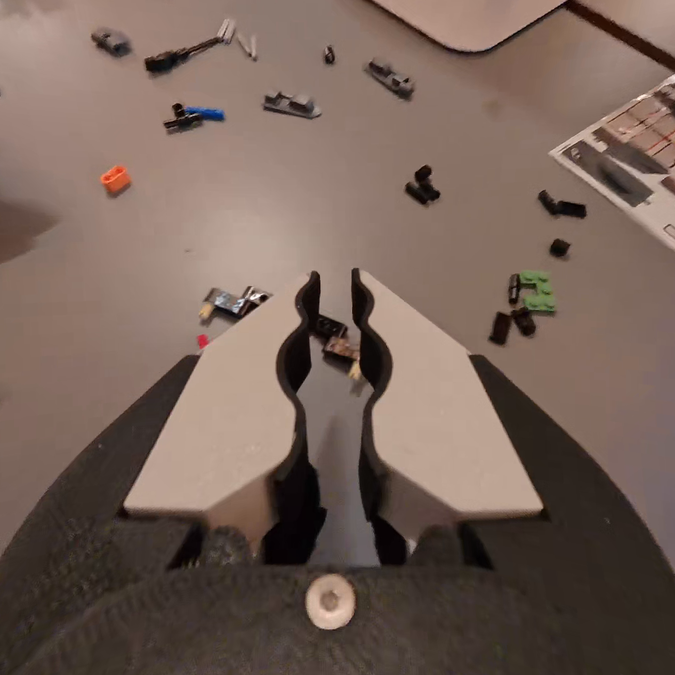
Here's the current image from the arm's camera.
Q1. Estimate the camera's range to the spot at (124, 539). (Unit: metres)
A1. About 0.061 m

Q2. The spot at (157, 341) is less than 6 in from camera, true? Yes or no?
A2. No

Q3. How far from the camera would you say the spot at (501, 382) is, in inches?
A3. About 3.5 in

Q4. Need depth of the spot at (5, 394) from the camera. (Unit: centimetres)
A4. About 18.9 cm

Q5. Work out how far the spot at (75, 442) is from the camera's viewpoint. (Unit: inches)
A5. About 7.2 in

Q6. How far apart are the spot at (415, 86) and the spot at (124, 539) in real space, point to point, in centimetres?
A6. About 31.9 cm

